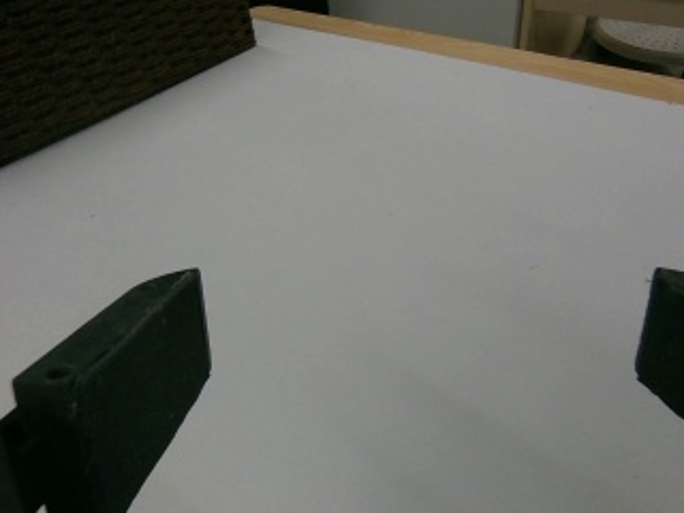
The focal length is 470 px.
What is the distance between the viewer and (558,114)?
0.35 m

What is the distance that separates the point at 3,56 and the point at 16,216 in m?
0.13

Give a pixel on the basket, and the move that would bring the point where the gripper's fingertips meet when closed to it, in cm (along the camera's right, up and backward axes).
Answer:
(56, 73), offset (-25.4, 15.8, -29.2)

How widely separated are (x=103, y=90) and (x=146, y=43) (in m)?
0.06

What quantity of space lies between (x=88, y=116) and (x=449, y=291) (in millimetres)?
370

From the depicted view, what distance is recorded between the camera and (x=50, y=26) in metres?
0.39

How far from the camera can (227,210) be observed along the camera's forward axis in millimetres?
321

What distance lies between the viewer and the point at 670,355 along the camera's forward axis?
0.266ft

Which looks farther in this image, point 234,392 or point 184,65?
point 184,65

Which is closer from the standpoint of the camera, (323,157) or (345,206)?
(345,206)

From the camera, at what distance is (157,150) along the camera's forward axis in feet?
1.29

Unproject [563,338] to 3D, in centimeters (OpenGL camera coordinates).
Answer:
(10.5, -3.9, -21.1)

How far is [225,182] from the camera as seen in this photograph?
1.138 feet

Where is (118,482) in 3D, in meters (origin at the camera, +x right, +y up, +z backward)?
(-0.032, -0.033, -0.070)

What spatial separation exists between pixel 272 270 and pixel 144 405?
201 mm

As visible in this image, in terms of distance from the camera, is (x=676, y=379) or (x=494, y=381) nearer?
(x=676, y=379)

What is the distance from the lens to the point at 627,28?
5.008 feet

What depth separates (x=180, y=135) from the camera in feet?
1.34
